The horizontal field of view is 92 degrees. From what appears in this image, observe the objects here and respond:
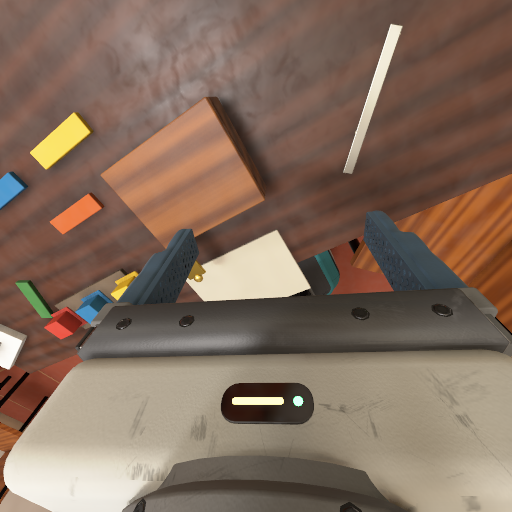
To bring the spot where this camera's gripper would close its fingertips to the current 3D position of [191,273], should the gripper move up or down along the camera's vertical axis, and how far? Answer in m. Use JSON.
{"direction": "down", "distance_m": 0.044}

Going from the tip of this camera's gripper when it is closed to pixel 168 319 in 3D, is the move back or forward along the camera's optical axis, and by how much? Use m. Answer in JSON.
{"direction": "back", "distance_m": 0.086}

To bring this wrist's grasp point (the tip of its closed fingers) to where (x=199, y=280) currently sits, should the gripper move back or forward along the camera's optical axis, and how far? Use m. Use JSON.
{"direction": "forward", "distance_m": 0.247}

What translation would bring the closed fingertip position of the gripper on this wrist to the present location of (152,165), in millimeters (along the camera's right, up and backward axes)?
(-149, 104, -160)

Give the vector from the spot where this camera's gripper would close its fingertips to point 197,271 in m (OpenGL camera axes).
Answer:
(-0.110, -0.040, -0.243)

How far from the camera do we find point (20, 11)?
29.9 centimetres

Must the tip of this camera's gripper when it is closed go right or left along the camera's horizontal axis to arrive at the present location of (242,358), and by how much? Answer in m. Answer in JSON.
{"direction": "left", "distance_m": 0.017}

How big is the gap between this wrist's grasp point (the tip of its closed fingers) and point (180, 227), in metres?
0.247

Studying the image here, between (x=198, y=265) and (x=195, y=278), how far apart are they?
0.025m

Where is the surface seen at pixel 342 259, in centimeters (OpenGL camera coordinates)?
(47.6, -1.9, -135.7)

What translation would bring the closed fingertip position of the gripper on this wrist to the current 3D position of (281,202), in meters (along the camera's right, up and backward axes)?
(0.029, 0.074, -0.247)

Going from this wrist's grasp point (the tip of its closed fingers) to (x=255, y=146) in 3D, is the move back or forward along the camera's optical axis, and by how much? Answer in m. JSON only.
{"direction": "forward", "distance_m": 0.202}

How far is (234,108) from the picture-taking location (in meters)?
0.340

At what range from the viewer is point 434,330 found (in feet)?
0.199

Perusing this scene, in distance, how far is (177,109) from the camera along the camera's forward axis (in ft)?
1.132

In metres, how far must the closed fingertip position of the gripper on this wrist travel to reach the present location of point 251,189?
0.188

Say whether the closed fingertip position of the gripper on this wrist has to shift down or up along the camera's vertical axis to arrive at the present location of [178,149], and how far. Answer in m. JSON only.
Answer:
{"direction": "up", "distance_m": 0.119}

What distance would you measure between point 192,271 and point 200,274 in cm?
1.4

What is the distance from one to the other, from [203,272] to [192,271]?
1.8 cm

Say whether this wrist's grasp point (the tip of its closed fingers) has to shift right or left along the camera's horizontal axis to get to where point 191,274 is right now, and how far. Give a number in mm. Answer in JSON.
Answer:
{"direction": "left", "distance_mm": 121}
